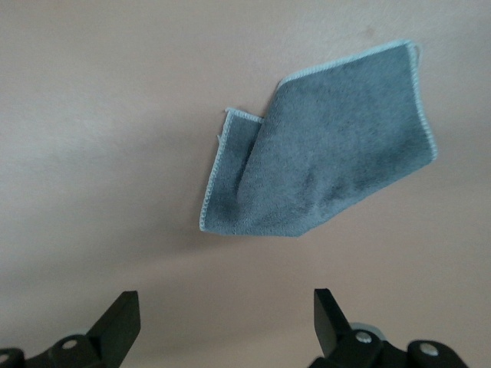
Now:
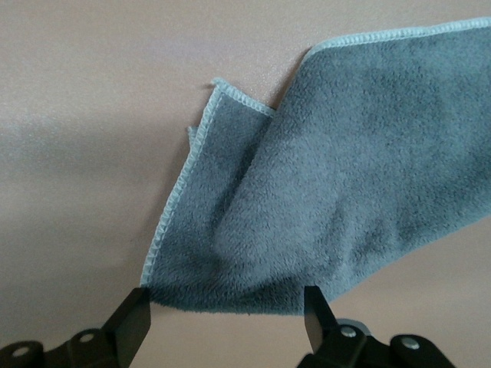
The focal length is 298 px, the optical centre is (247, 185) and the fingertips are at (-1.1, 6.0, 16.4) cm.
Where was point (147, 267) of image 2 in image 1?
[202, 213]
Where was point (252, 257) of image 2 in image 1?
[255, 202]
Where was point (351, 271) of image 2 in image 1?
[322, 210]
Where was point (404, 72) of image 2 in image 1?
[343, 84]
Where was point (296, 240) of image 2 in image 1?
[283, 193]
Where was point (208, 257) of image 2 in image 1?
[234, 206]
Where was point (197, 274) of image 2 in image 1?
[228, 215]
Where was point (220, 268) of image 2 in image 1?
[240, 210]
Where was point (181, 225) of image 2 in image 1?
[218, 190]
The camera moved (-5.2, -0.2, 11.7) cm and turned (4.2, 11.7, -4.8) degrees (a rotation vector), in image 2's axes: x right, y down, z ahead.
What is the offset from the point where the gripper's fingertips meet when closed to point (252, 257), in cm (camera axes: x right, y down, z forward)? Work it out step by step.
Match in image 1: (255, 202)
Lens distortion: small
Corrected for the turn = (255, 202) rotated by (-4.2, -11.7, 4.8) degrees = (191, 223)
Parallax in x = 191 - 252 = -61 px
Pixels from centre = 191 - 247 = -56 px
Depth = (focal length × move right - pixels from centre × move ahead) / parallax = (298 × (-5.2) - (-56) × 11.7) / (-61) = (-1549.6 - (-655.2)) / (-61) = -894.4 / (-61) = 14.7 cm
Right of the camera = (x - centre x) × depth / focal length = (252 - 247) × 14.7 / 298 = 0.2 cm
Down from the camera = (y - centre y) × depth / focal length = (257 - 185) × 14.7 / 298 = 3.6 cm
Offset = (right, down, depth) - fingertips = (0.2, 3.6, 14.7) - (-1.1, 6.0, 16.4) = (1.3, -2.4, -1.7) cm
Between the fingers? no
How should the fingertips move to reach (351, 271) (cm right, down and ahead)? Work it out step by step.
Match in image 1: (322, 210)
Lens distortion: small
Corrected for the turn = (322, 210) rotated by (-4.2, -11.7, 4.8) degrees = (257, 235)
Parallax in x = 257 - 351 = -94 px
Pixels from centre = 257 - 247 = 10 px
Depth = (focal length × move right - pixels from centre × move ahead) / parallax = (298 × (-5.2) - 10 × 11.7) / (-94) = (-1549.6 - 117) / (-94) = -1666.6 / (-94) = 17.7 cm
Right of the camera = (x - centre x) × depth / focal length = (351 - 247) × 17.7 / 298 = 6.2 cm
Down from the camera = (y - centre y) × depth / focal length = (271 - 185) × 17.7 / 298 = 5.1 cm
Offset = (right, down, depth) - fingertips = (6.2, 5.1, 17.7) - (-1.1, 6.0, 16.4) = (7.3, -0.9, 1.3) cm
Between the fingers? no
